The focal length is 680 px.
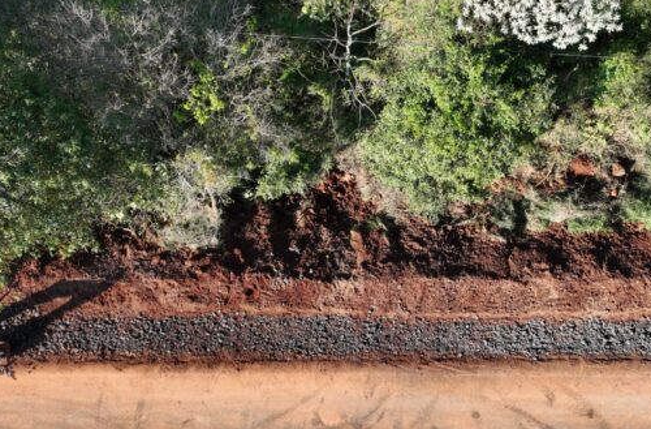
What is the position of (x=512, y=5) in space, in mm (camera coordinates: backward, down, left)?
(-15204, -4539, -4109)

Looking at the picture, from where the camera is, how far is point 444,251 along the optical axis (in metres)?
17.8

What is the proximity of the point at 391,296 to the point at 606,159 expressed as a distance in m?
6.58

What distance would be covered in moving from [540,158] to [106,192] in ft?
35.0

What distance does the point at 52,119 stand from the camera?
14.9 metres

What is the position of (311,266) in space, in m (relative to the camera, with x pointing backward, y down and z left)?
(-17.94, 1.38, 0.35)

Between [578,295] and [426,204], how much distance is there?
4792mm

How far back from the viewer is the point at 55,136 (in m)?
14.8

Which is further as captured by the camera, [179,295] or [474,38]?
[179,295]

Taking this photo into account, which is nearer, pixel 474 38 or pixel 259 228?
pixel 474 38

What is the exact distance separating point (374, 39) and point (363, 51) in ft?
1.74

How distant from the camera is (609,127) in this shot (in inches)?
665

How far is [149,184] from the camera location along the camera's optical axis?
635 inches

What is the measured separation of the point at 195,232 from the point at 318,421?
5838mm

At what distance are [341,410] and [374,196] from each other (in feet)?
18.6

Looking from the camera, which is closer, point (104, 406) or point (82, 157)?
point (82, 157)

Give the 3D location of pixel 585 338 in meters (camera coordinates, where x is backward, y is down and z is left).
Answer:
(-17.30, 3.23, -6.79)

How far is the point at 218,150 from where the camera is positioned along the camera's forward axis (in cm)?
1600

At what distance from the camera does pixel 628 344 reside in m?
17.2

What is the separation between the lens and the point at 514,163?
16.1 meters

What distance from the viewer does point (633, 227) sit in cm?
1762
